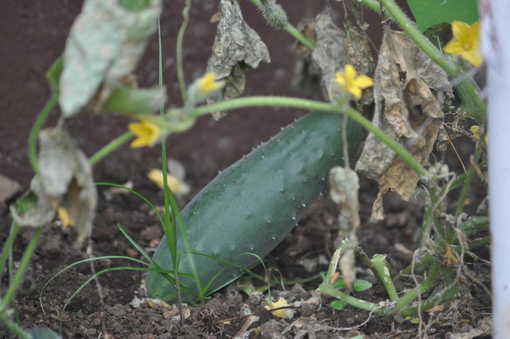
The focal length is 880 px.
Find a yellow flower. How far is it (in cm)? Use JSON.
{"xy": [465, 42], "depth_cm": 56.4}
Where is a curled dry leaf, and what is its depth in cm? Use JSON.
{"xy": [403, 112], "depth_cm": 68.4}
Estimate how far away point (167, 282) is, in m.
0.72
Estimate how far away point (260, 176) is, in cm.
77.4
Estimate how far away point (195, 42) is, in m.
0.99
